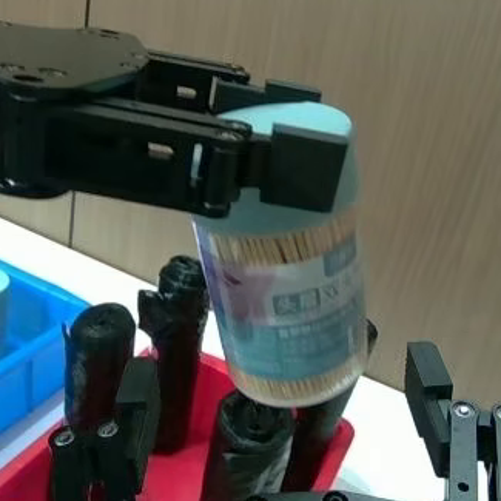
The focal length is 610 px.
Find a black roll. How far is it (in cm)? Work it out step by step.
Pixel: (252, 432)
Edges: (211, 447), (286, 464)
Apparent size = √((286 − 211)² + (464 − 447)²) = 77 px
Actual size ≈ 3.9 cm
Distance = focal length × actual size / apparent size = 610 × 3.9 / 77 = 30.9 cm
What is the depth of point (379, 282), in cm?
60.4
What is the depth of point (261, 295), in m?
0.17
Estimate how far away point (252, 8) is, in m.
0.58
